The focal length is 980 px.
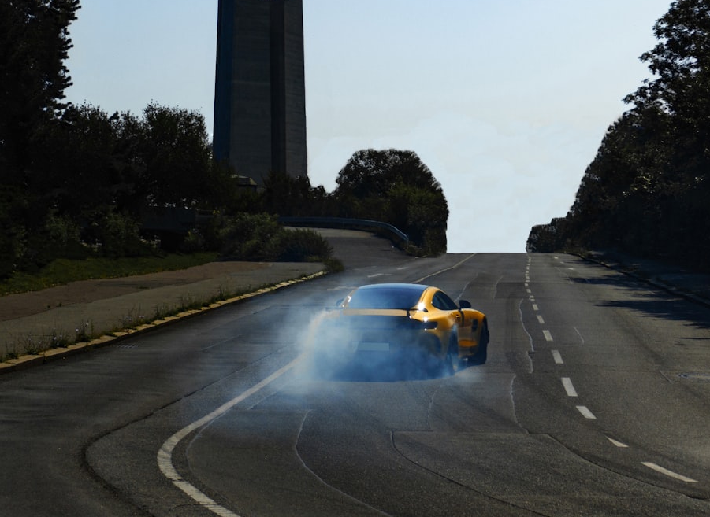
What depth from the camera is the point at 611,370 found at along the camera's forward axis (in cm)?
1623

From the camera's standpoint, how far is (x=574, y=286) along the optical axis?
129 feet

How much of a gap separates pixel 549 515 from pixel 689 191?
35.9m

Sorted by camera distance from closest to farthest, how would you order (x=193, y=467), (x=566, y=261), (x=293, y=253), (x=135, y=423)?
(x=193, y=467)
(x=135, y=423)
(x=293, y=253)
(x=566, y=261)

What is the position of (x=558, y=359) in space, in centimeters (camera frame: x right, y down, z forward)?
(367, 182, 1759)

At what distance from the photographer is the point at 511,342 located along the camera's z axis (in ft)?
66.4

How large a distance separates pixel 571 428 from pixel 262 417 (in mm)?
3573

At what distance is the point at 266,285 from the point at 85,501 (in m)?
27.2

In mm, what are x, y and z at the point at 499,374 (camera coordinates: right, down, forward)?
(2305, 1854, 15496)

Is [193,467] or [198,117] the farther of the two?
[198,117]

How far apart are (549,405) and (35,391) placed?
7035 mm

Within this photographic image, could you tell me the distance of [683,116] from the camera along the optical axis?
1551 inches

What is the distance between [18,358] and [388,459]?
9.25 metres

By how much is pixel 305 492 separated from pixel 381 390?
6.00 metres

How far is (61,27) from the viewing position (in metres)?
46.7

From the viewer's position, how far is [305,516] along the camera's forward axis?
6.99m

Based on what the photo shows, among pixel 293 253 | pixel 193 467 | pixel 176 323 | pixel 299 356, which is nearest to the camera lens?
pixel 193 467

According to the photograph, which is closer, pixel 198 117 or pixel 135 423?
pixel 135 423

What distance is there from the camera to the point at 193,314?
25.2 metres

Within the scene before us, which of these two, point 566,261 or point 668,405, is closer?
point 668,405

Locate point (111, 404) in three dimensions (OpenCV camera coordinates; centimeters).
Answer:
(-311, 186, 1253)

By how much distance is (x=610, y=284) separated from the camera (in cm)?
4047

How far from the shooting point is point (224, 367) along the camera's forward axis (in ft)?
53.5
